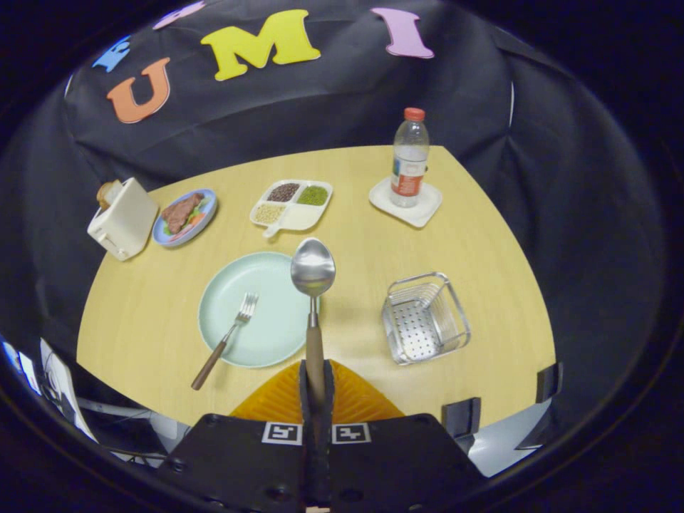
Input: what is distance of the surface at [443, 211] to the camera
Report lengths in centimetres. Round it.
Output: 45 cm.
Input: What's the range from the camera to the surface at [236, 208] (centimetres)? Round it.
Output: 51 cm.
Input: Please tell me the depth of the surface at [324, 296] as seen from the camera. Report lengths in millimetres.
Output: 347 mm.
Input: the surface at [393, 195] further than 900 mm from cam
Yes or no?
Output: No.
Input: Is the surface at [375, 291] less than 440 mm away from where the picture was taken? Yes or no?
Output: Yes.
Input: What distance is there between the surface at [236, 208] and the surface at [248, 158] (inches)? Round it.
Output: 15 in.
